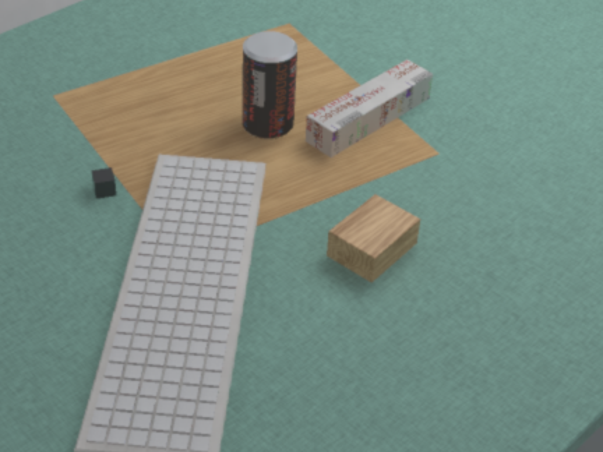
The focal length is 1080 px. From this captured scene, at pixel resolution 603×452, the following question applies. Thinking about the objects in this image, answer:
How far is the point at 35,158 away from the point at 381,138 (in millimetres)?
429

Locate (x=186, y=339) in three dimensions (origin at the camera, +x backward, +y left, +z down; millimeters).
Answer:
(-1079, 115, 114)

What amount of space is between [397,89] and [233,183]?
0.262 metres

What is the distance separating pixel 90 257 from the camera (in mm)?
1181

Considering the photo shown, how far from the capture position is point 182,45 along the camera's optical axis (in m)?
1.500

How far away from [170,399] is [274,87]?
0.436 metres

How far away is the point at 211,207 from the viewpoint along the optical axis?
4.017 feet

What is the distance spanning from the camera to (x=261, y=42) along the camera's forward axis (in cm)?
129.1

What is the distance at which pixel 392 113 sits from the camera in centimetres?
138.0

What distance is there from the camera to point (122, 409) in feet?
3.308

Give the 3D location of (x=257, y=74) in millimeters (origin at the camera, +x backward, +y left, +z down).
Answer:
(-1282, 52, -181)

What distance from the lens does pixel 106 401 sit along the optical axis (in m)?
1.015

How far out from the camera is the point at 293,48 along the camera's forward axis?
50.58 inches

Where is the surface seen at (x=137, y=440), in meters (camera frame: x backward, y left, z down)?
(-0.984, 0.149, 0.195)

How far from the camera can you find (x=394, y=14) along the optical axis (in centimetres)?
158.5

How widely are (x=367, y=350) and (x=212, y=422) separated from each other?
0.186 meters
